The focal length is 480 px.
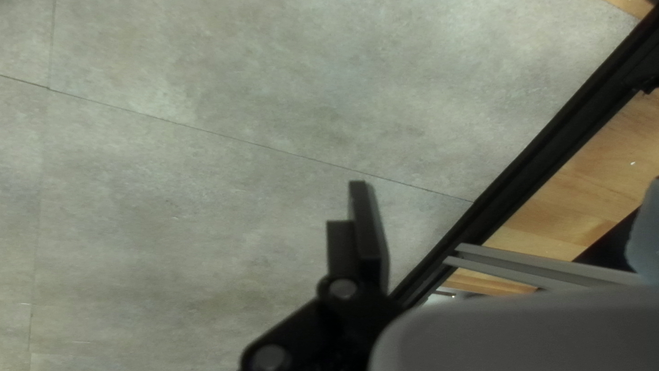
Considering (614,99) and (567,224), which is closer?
(614,99)

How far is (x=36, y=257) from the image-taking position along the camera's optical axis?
0.362m

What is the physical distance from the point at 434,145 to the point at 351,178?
0.062 metres

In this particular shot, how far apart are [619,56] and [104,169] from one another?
1.073ft

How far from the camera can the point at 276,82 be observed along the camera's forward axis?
0.912ft

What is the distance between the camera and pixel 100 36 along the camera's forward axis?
24.7cm

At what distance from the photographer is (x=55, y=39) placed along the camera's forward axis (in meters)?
0.245

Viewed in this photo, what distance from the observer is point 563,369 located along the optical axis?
0.227ft

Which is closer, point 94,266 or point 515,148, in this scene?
point 515,148

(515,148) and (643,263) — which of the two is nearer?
(643,263)

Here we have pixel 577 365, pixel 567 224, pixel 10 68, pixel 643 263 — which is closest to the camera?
pixel 577 365

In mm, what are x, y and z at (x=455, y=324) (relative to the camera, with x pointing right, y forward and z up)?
(21, 78, -23)

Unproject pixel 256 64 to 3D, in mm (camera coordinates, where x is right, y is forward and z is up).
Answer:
(-41, 268, 68)

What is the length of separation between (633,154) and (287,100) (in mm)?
266

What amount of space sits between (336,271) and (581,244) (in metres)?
0.397

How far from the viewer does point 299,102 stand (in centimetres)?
28.9

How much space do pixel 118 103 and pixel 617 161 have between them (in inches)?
13.89

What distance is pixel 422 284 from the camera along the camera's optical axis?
427mm

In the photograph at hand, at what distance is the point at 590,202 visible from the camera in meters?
0.395

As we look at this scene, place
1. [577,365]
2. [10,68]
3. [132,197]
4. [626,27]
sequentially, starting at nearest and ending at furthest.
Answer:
[577,365]
[10,68]
[626,27]
[132,197]

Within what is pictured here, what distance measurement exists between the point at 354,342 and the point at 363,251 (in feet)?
0.078

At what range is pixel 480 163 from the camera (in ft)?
1.128

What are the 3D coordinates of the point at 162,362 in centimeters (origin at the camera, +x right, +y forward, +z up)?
(-17.4, 49.8, -18.5)
